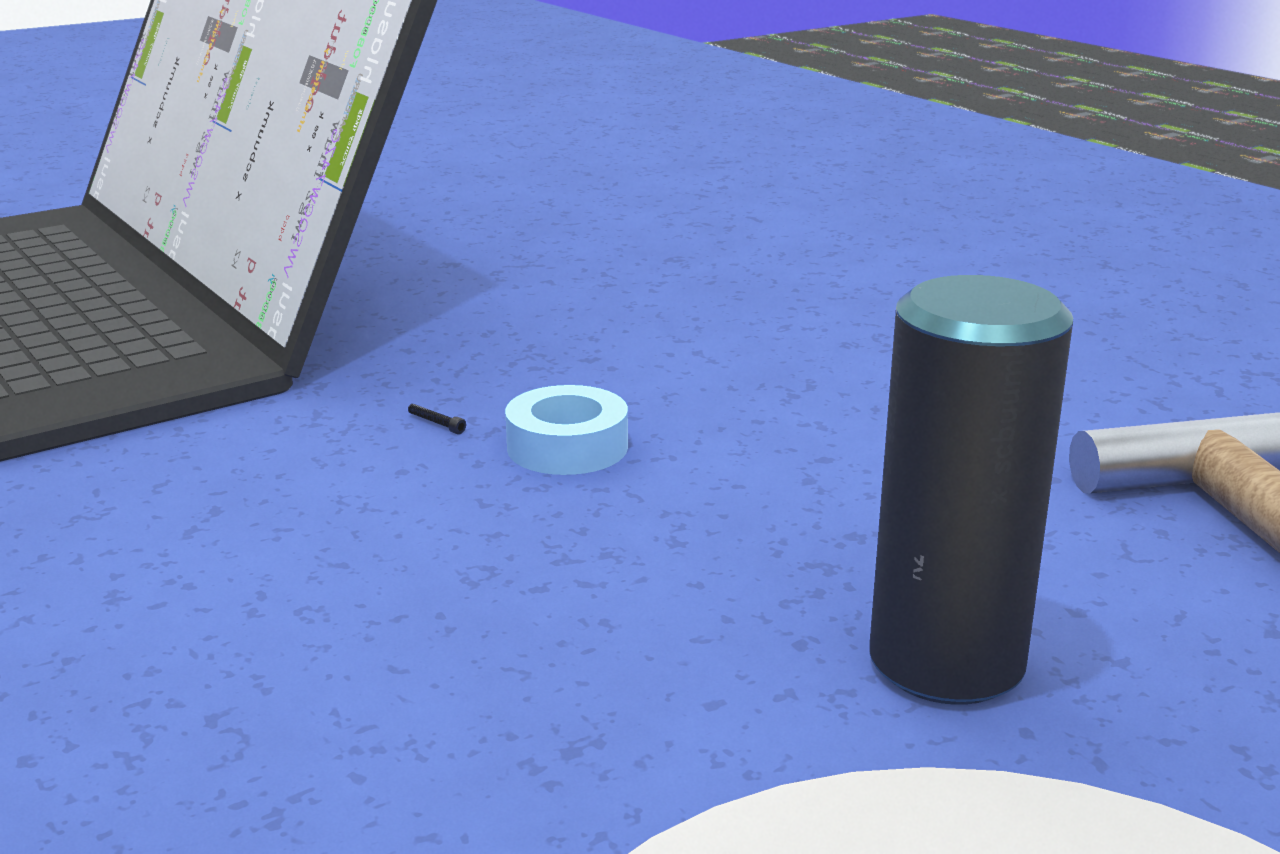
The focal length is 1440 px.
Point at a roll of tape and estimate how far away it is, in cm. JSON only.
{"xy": [567, 441], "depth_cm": 62.2}
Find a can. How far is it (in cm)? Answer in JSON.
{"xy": [966, 484], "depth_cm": 43.8}
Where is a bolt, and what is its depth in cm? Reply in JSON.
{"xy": [439, 418], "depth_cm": 67.0}
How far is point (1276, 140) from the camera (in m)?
4.323
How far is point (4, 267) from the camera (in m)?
0.844
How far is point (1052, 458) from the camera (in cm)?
44.8
